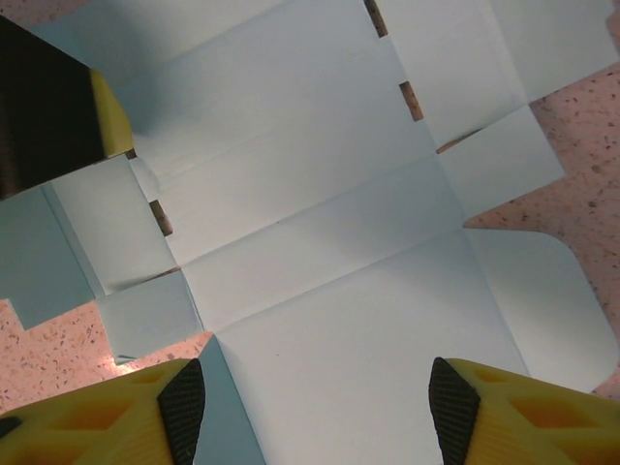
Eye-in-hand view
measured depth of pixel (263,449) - 0.195 m
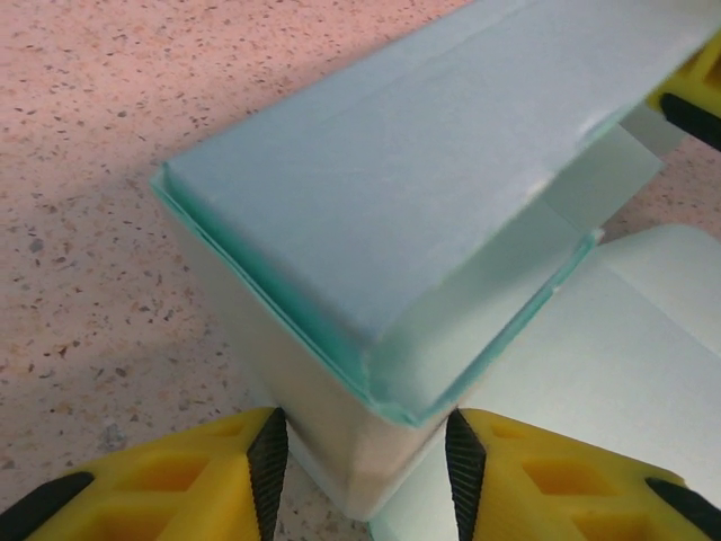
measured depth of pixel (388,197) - 0.055 m
